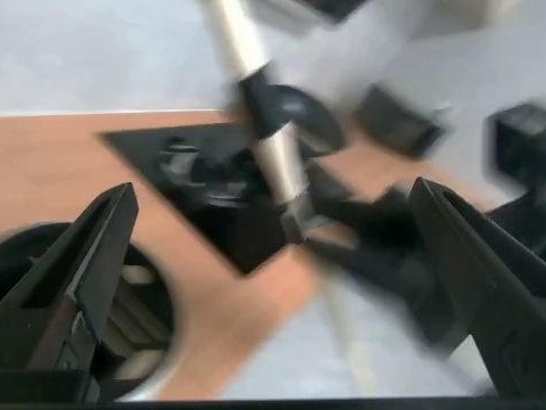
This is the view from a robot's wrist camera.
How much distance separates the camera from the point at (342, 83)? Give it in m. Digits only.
1.690
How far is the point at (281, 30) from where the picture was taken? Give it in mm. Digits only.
1061
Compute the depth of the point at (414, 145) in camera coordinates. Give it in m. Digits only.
1.761
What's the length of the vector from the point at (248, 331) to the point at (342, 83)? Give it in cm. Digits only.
140.7
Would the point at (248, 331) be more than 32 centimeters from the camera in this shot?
yes
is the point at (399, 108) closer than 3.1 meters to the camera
yes
